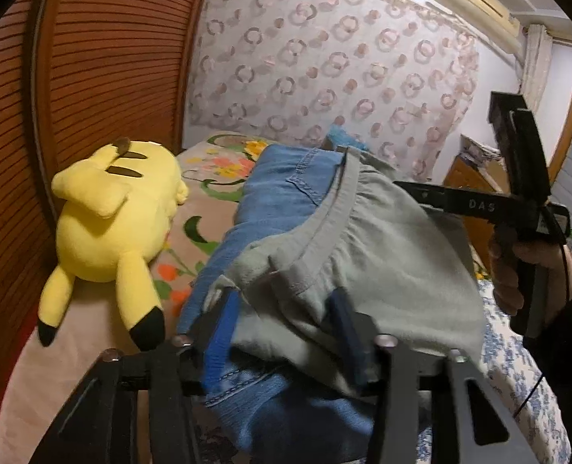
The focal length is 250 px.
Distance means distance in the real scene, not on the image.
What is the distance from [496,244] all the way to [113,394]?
0.293 metres

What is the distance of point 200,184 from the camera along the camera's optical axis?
70.9 centimetres

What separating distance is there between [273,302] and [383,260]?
0.066 meters

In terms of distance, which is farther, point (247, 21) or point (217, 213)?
point (247, 21)

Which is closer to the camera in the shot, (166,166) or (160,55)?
(166,166)

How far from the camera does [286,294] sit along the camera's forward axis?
4.23 inches

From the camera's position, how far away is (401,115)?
5.348 feet

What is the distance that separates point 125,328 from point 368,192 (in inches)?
16.20

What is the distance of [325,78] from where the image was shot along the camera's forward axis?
154.7 cm

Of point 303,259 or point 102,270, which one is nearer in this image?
point 303,259

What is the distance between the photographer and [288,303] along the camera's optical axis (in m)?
0.108

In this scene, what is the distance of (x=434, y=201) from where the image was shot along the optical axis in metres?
0.182

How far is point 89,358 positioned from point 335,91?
1942mm

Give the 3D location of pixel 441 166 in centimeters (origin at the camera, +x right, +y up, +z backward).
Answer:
(136.4, 57.7, -182.7)

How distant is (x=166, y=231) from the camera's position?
467 millimetres

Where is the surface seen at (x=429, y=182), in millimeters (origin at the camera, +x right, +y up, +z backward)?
(1250, 434, -1896)

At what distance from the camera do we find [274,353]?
0.329ft
